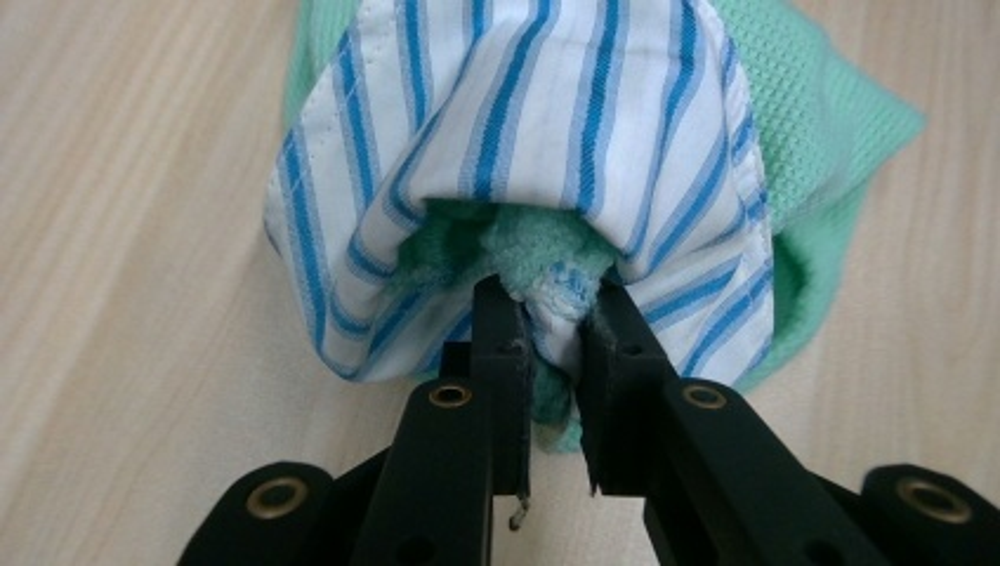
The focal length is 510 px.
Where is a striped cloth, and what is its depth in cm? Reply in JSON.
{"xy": [538, 102], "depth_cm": 7.8}
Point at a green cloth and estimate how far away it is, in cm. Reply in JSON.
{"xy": [836, 123], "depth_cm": 10.9}
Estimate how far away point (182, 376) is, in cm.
12.7
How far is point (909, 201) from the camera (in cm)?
14.9
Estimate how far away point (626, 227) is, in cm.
8.0
